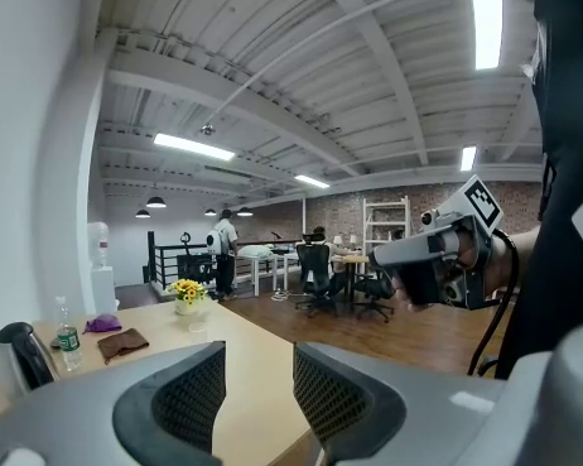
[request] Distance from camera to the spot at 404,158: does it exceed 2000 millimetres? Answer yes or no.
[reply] yes
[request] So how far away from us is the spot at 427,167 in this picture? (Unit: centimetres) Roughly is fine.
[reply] Roughly 393 centimetres from the viewpoint.
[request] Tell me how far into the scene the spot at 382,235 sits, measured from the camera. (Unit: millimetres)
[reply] 4719 millimetres from the camera.
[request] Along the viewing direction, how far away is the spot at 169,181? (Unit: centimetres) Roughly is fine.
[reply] It's roughly 453 centimetres from the lens.
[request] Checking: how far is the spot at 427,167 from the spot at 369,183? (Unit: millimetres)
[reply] It's about 1477 millimetres.
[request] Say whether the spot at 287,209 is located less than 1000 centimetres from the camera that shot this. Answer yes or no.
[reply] yes
